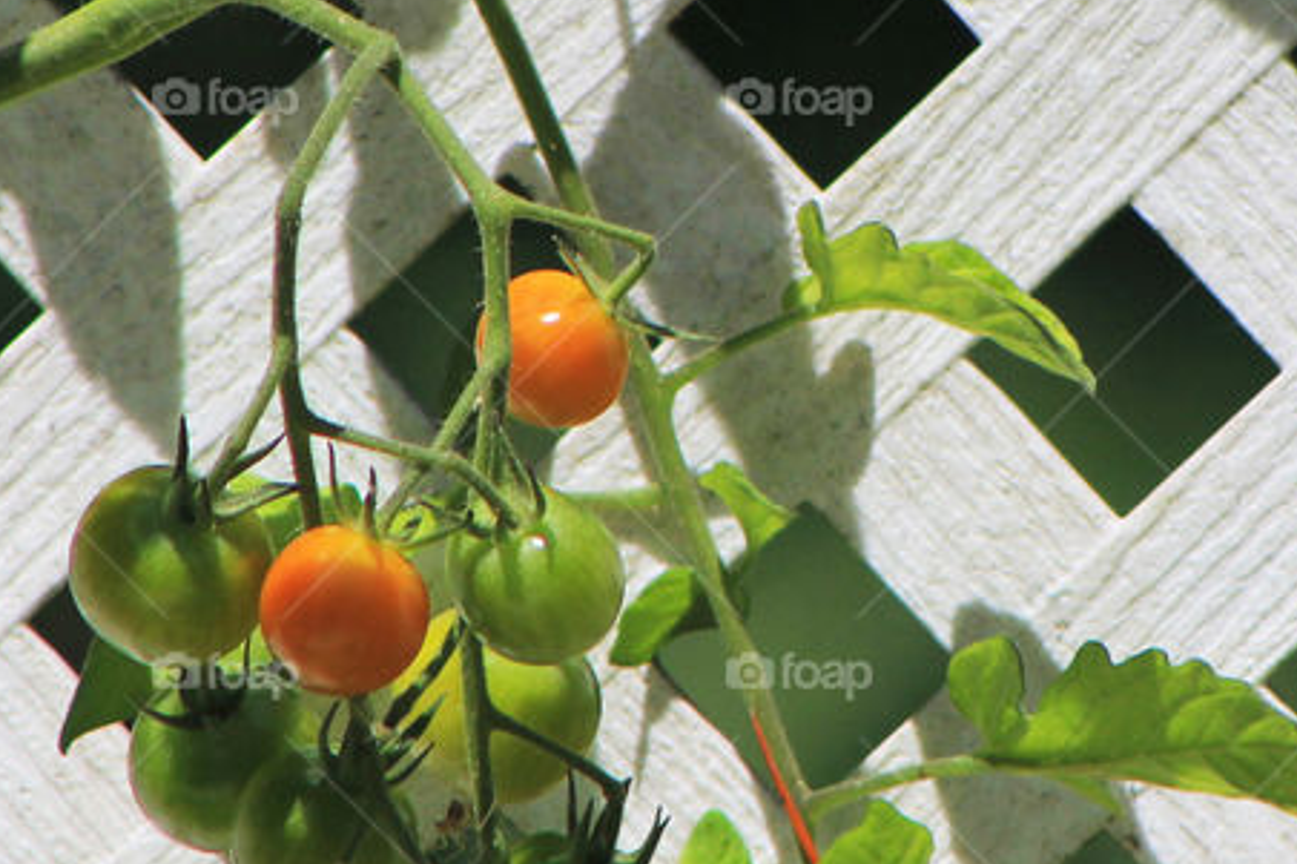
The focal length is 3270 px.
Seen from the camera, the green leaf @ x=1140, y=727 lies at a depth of 44 cm.
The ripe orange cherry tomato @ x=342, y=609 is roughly 2 cm across.
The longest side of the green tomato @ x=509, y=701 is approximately 3 cm.
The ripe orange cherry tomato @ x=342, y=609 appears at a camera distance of 40 cm.
